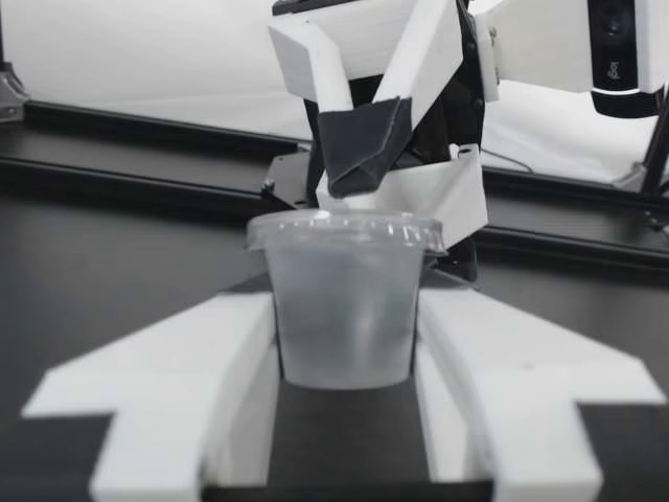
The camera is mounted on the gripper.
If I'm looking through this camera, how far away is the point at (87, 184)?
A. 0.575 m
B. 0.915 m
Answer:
A.
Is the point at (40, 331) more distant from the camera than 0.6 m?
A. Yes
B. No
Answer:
B.
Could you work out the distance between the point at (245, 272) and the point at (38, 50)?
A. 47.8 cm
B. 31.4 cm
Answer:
A.
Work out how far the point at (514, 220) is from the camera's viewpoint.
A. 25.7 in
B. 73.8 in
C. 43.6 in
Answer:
A.
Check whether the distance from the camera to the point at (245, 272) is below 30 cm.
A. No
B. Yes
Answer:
A.
